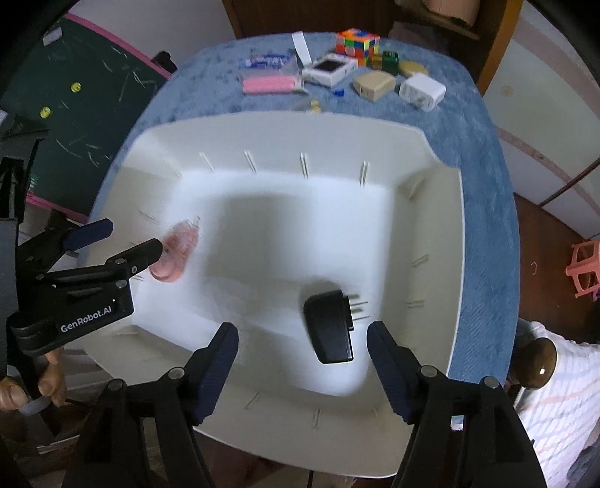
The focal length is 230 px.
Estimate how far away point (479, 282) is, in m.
0.180
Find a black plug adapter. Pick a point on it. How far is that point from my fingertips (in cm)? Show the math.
Where the fingertips would meet: pixel (298, 322), depth ≈ 12.9 cm
Black plug adapter: pixel (332, 324), depth ≈ 17.3 cm
Ahead = object depth − fingertip depth = 17.3 − 12.9 = 4.4 cm
Right of the fingertips ≈ 2.7 cm
Down from the fingertips ≈ 1.5 cm
Total distance = √(ahead² + right² + down²) = √(4.4² + 2.7² + 1.5²) = 5.4 cm
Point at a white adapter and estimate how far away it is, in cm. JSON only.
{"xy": [421, 89], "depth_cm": 21.3}
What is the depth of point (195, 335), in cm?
19.8
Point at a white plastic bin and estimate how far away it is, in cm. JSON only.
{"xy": [427, 152], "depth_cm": 14.1}
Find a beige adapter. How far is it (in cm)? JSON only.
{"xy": [375, 86], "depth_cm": 22.1}
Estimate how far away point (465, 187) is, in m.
0.205
